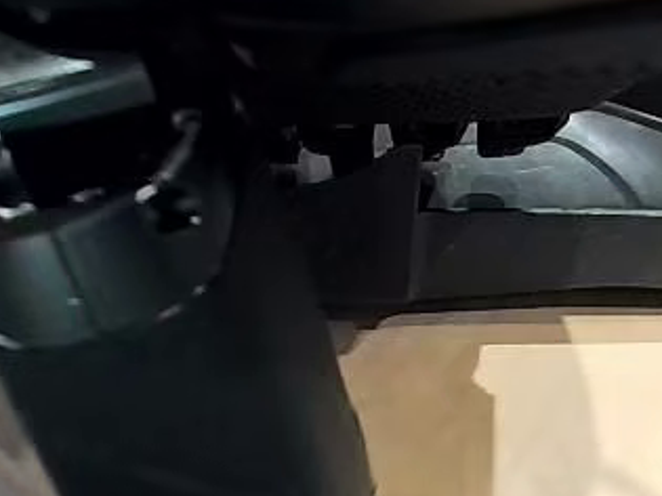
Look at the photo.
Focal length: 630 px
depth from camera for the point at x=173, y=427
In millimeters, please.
Roughly 62 mm from the viewpoint.

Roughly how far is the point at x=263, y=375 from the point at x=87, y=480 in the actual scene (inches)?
Roughly 0.8 in in a straight line.

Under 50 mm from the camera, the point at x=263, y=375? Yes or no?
no

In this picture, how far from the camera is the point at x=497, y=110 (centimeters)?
Around 7.2 cm.

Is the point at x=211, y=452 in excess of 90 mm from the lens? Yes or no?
no

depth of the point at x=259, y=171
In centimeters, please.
Its depth is about 6.4 cm.

